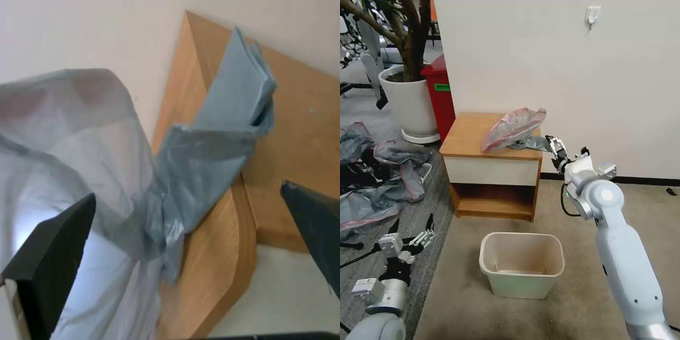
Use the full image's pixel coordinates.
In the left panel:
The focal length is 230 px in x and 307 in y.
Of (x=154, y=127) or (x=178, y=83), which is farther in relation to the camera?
(x=154, y=127)

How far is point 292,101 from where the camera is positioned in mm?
295

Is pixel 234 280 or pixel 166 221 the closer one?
pixel 234 280

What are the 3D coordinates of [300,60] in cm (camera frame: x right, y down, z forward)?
(24.5, -15.4, 42.7)

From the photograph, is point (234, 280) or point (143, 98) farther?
point (143, 98)

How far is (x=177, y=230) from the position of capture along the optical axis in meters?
0.204

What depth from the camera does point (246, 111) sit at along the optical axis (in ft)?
0.507

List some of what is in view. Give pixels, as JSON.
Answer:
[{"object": "bag", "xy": [107, 175]}]

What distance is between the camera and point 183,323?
20.8 centimetres

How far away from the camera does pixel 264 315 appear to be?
0.202 metres

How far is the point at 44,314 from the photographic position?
0.255 ft

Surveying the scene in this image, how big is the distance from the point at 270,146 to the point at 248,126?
74 mm

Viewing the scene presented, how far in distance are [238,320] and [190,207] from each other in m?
0.090

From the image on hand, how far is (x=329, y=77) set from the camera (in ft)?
1.424

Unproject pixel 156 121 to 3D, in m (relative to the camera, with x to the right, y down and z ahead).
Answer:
(-0.028, -0.075, 0.475)

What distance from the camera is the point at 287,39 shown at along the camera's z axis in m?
0.405

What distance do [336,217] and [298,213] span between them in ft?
0.074

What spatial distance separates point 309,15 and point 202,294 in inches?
15.79
